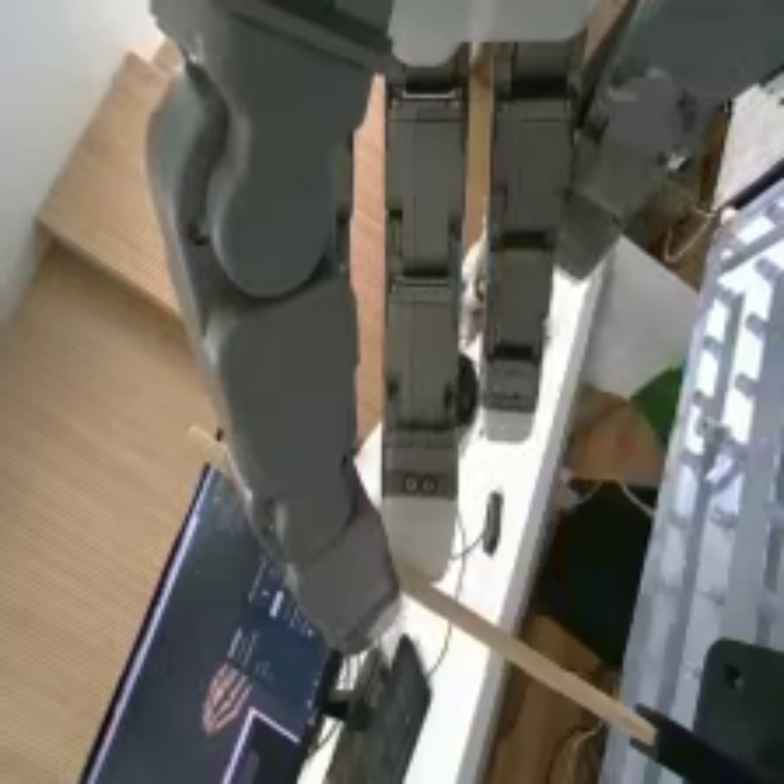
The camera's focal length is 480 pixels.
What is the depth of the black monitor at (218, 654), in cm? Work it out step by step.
Real span ≈ 32.2 cm
Edge pixels: (146, 626), (328, 699)
Span in pixels = √((328 − 146)² + (699 − 626)²) = 196 px
Distance = focal length × real span ÷ span in pixels = 480 × 32.2 ÷ 196 = 78.9 cm
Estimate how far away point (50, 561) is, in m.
2.224
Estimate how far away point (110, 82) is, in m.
2.390
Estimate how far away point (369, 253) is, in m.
2.698
